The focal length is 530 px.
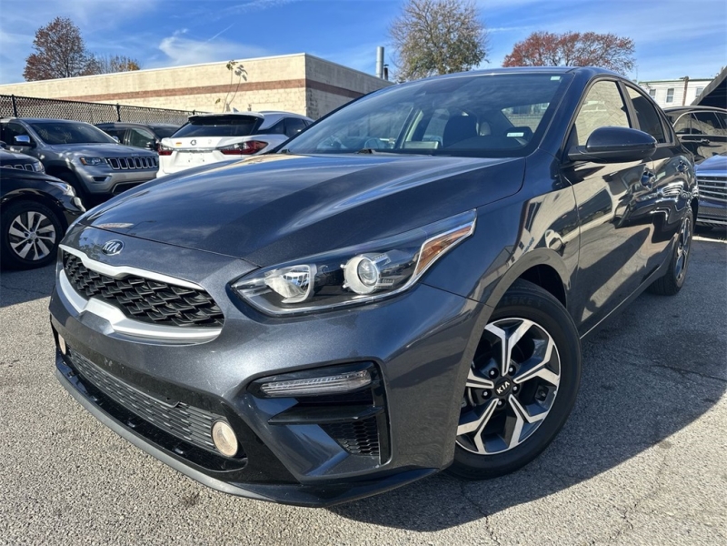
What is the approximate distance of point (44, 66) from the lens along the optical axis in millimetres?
52969

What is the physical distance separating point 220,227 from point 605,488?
69.2 inches

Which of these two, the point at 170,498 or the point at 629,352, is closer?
the point at 170,498

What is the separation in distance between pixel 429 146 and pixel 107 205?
1560 millimetres

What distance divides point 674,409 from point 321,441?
2038mm

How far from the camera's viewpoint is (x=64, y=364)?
2256 millimetres

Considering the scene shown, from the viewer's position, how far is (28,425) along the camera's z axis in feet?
8.18

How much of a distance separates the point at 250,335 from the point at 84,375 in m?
0.97

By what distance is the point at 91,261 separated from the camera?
6.39ft

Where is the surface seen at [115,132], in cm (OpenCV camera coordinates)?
(-600, -340, 1281)

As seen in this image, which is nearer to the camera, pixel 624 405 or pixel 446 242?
pixel 446 242

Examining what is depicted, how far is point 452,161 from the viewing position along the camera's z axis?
2.28 m

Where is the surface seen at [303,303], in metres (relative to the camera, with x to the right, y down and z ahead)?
(-0.18, 0.09, 1.56)

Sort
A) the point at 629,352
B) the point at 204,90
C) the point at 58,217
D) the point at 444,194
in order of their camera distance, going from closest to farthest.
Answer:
the point at 444,194, the point at 629,352, the point at 58,217, the point at 204,90

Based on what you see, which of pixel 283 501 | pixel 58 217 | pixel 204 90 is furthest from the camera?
pixel 204 90

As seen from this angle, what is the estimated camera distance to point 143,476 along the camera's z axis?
2123 mm

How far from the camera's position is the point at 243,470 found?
1.59 meters

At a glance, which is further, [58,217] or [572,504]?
[58,217]

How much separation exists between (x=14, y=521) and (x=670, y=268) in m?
4.40

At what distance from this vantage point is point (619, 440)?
2377 mm

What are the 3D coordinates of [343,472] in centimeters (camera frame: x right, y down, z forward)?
(-6, 59, 156)

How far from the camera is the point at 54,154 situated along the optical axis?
773 centimetres

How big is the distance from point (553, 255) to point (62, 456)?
224cm
